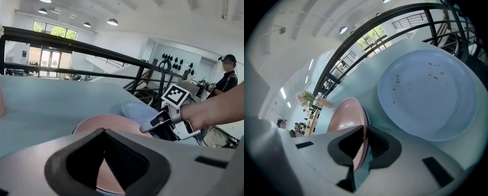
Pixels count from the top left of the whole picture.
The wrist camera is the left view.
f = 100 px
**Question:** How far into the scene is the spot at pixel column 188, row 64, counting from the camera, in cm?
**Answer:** I'd estimate 501.6 cm.

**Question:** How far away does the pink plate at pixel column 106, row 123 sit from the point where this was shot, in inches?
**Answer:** Its depth is about 14.5 in.

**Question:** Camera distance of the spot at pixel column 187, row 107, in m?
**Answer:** About 0.292 m from the camera.

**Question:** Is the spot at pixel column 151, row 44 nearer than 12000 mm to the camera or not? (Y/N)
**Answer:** Y

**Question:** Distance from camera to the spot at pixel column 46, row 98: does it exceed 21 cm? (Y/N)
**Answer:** Y

